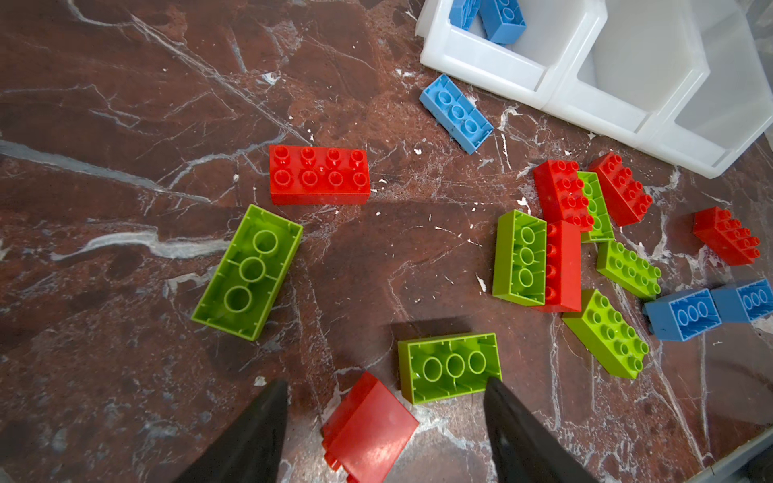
If the arm picks up objects in order from the left of the image to the right, which does it grab first, the red lego at (368,428) or the green brick at (234,306)? Return JSON.
Answer: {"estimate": "the green brick"}
If this camera image were flipped horizontally twice, which side of the lime green lego at (600,327) would the red lego at (368,428) be on: left or right? Return JSON.
Answer: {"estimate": "left"}
Which sideways nudge to the lime green lego at (600,327) is the risky one with the green brick at (234,306) nearby, right or left from the camera's view? Return JSON.
Answer: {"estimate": "left"}
